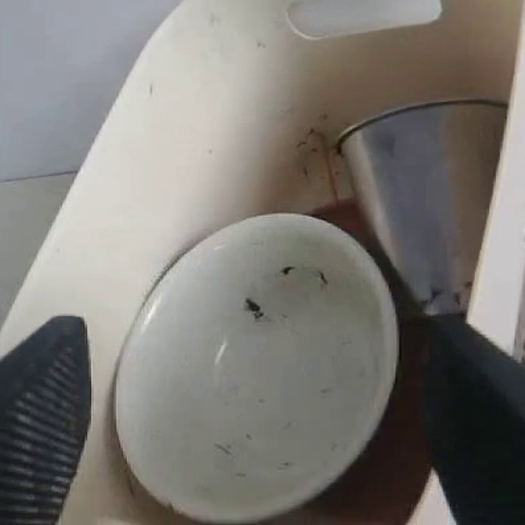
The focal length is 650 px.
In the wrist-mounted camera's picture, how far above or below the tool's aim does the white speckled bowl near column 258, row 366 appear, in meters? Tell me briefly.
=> Estimate: 0.117 meters down.
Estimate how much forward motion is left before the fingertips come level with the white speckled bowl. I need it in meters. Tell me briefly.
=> It's 0.157 meters.
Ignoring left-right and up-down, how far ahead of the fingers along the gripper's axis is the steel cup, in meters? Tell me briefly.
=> It's 0.139 meters.
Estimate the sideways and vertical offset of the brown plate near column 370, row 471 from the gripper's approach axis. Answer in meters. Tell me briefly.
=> Move the gripper 0.047 meters right and 0.121 meters down.
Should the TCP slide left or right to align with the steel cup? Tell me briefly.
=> Should be right.
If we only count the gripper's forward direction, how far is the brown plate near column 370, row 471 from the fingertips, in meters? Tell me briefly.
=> Still 0.096 meters.
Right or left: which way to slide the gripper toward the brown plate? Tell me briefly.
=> Looks like right.
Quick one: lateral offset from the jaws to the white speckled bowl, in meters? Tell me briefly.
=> Approximately 0.004 meters right.
